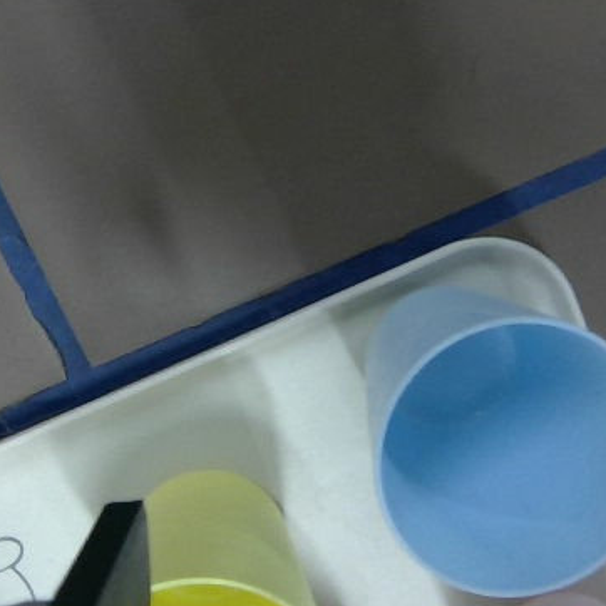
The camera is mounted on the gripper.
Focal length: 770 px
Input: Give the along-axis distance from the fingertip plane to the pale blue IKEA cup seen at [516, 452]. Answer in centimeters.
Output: about 8.6 centimeters
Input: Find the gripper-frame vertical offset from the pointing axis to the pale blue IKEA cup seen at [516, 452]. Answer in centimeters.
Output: 2.1 centimeters down
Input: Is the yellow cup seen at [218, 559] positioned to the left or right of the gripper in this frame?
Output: left
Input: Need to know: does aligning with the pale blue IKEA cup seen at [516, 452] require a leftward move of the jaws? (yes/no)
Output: no
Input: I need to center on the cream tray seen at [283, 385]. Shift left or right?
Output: left
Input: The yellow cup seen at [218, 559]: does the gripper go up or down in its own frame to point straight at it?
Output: down
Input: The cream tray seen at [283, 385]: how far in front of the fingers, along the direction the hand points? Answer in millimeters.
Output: about 106 millimeters
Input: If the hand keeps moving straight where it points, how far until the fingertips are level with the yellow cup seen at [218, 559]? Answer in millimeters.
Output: about 41 millimeters
